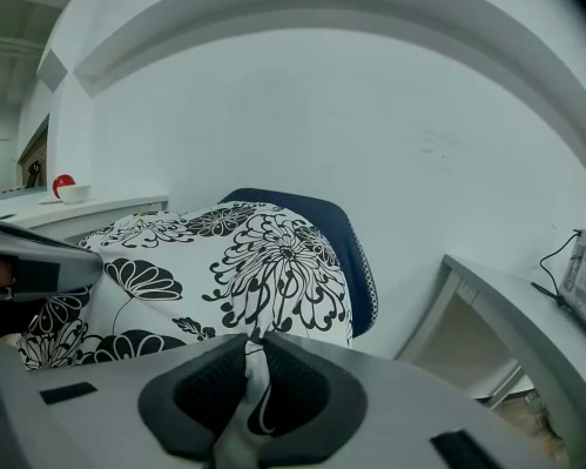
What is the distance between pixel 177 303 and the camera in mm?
108

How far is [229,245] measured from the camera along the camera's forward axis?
150mm

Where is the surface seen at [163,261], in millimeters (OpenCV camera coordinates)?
(-109, 22, 125)

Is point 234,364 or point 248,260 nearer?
point 234,364

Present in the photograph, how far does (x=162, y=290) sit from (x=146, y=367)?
80mm

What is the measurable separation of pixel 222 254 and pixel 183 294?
46 mm

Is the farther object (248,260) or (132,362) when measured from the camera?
(248,260)

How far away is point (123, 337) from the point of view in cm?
8.3

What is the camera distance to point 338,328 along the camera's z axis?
0.418 feet

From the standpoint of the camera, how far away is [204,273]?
0.424 ft

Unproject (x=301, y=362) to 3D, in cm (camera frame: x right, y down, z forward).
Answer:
(0.5, 5.4, 6.6)

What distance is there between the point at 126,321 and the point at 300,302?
13.6cm

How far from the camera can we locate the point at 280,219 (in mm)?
178

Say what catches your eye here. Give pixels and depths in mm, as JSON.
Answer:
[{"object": "cushion", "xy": [227, 266], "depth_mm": 136}]

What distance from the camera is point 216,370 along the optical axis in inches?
2.36

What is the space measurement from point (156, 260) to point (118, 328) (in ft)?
0.22

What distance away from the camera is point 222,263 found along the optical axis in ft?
0.45

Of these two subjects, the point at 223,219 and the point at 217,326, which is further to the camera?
the point at 223,219
